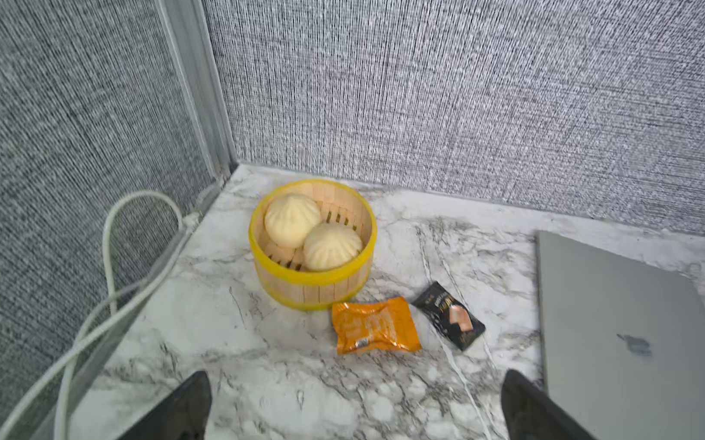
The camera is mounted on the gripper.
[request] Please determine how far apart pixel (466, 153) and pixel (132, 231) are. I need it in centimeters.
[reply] Approx. 50.6 centimeters.
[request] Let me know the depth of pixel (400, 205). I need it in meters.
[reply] Approx. 0.468 meters.
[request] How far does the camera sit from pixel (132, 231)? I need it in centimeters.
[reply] Approx. 38.0 centimeters.
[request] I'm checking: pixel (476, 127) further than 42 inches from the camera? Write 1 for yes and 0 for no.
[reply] 0
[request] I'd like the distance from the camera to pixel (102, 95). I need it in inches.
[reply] Approx. 12.3 inches.
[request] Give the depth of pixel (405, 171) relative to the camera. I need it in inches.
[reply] Approx. 20.3 inches.
